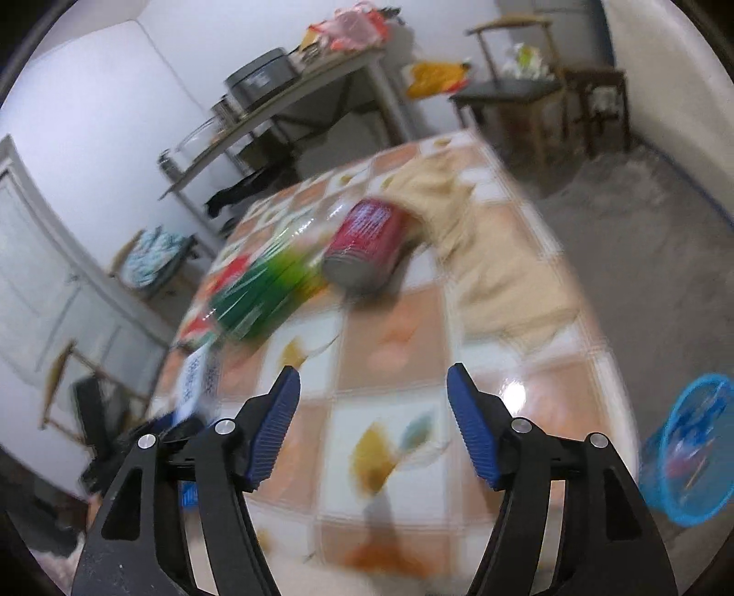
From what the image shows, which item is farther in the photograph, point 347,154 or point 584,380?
point 347,154

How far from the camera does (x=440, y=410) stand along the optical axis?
8.09 inches

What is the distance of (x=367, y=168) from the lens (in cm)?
56.6

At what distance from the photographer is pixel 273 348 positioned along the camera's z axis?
1.102 feet

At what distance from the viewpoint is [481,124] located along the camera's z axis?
4.114 feet

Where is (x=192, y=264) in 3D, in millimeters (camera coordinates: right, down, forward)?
(-1137, -233, 1505)

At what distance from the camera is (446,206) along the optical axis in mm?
357

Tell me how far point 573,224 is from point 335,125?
1242mm

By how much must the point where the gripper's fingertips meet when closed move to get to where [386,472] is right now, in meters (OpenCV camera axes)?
(0.009, 0.095, 0.061)

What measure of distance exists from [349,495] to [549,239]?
311 millimetres

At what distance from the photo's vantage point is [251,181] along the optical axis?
124.2cm

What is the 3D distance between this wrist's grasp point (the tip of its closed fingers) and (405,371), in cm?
11.8

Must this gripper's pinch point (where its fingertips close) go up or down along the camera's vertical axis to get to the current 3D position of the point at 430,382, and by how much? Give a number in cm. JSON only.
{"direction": "down", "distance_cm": 3.0}

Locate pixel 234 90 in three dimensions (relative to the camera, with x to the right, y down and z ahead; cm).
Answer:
(-54.2, -82.4, 77.0)

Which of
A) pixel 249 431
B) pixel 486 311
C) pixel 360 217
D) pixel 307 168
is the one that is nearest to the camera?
pixel 249 431

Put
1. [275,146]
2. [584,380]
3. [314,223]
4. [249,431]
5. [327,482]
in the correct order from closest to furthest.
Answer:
[249,431]
[584,380]
[327,482]
[314,223]
[275,146]

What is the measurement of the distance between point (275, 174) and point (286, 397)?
4.701 ft

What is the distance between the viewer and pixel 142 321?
1.440 m

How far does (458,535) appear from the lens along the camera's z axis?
0.140 meters

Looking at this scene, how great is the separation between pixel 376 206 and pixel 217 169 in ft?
5.998

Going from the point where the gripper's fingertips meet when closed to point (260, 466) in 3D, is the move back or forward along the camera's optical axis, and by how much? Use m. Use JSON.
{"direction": "back", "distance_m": 0.058}

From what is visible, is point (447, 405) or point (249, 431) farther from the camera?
point (447, 405)

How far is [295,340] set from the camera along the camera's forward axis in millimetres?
326

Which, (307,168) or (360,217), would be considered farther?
(307,168)

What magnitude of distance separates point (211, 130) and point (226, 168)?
0.636m

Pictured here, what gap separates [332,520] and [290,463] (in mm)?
70

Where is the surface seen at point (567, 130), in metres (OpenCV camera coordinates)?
(0.864, -0.763, 0.867)
